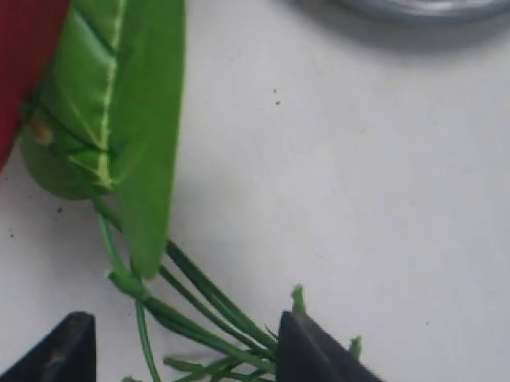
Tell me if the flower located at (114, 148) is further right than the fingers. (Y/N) N.
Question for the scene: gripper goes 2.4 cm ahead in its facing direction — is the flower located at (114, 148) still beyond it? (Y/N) N.
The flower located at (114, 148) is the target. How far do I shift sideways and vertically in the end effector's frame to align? Left by 1.8 cm; up by 4.8 cm.
